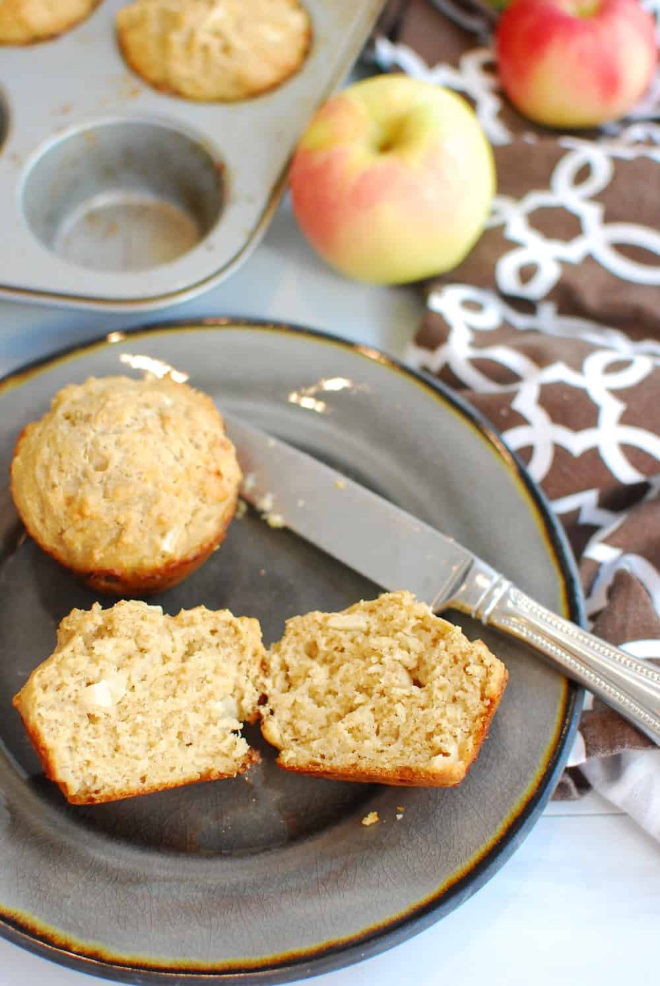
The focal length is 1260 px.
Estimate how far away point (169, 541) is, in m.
0.346
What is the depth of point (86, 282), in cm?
40.4
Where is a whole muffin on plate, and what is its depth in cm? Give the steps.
Location: (127, 481)
Endpoints: (11, 473), (237, 489)
Apparent span = sqrt((237 - 11)^2 + (489 - 473)^2) = 227 px
Actual span ≈ 6.3 cm
Depth = focal length * actual span / apparent span = 1260 * 6.3 / 227 = 35.0 cm
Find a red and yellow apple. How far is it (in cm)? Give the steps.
Location: (392, 179)
Endpoints: (355, 278), (431, 85)
Apparent span = sqrt((431 - 355)^2 + (278 - 85)^2) = 207 px
Actual span ≈ 6.9 cm
Depth = focal length * actual span / apparent span = 1260 * 6.9 / 207 = 42.0 cm
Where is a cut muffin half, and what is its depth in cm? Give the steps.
Location: (144, 700)
Endpoints: (28, 732), (260, 665)
Apparent span = sqrt((260 - 28)^2 + (732 - 665)^2) = 241 px
Actual span ≈ 6.5 cm
Depth = focal length * actual span / apparent span = 1260 * 6.5 / 241 = 34.0 cm
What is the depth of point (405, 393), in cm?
39.8
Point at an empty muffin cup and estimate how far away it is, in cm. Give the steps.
Location: (122, 195)
Endpoints: (24, 201), (223, 189)
Apparent span = sqrt((223 - 24)^2 + (201 - 189)^2) = 199 px
Actual span ≈ 7.4 cm
Depth = focal length * actual span / apparent span = 1260 * 7.4 / 199 = 46.9 cm
